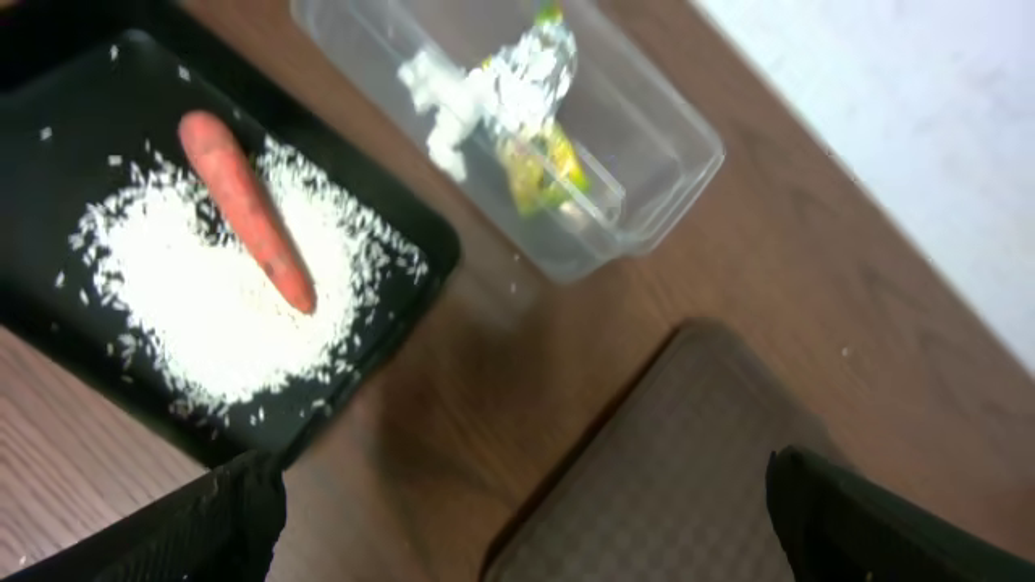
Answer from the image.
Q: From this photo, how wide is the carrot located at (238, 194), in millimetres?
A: ~25 millimetres.
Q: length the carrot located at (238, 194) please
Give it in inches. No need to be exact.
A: ~5 inches.
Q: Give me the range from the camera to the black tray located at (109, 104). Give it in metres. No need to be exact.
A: ~0.31 metres.
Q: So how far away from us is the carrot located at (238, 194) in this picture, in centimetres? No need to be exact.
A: ~30 centimetres.
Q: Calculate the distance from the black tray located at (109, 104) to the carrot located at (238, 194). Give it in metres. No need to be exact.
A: ~0.10 metres.
